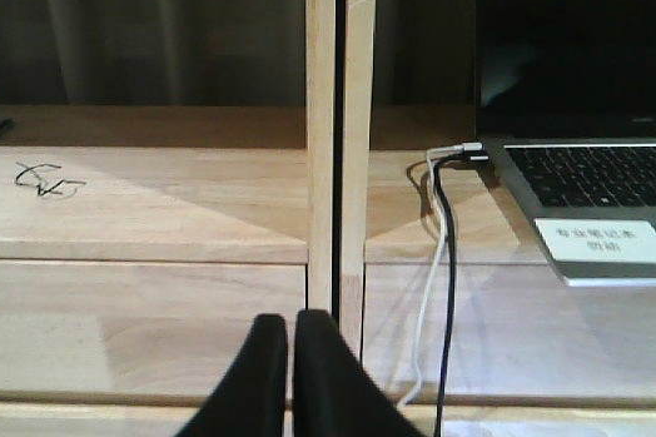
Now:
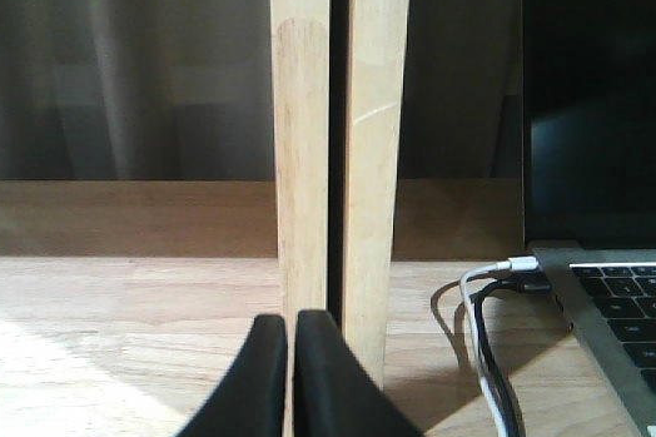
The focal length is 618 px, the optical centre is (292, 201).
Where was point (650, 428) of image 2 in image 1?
[535, 220]
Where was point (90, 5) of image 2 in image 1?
out of view
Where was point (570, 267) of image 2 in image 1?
[504, 147]
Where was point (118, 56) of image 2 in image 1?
[175, 14]
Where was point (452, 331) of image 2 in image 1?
[419, 185]
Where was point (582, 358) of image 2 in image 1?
[504, 196]
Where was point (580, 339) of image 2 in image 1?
[502, 184]
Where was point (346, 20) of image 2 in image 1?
out of view
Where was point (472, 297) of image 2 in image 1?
[433, 161]
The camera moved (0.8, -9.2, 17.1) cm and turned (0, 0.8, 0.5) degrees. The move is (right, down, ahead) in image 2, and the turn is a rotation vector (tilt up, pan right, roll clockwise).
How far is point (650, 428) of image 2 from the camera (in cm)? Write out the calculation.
Same point in image 1: (535, 220)
Lens distortion: small
Corrected for the turn = (535, 220) rotated by (0, -0.8, -0.5) degrees = (525, 218)
Disparity in y = 218 - 428 = -210 px
Pixels from centre = 218 - 201 = 17 px
Depth = (focal length * move down - pixels from centre * move ahead) / disparity = (618 * (-9.2) - 17 * 17.1) / (-210) = (-5685.6 - 290.7) / (-210) = -5976.3 / (-210) = 28.5 cm
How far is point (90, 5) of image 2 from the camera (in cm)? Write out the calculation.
Same point in image 1: out of view, so can't triangulate
Depth by eye ≈ 55.8 cm
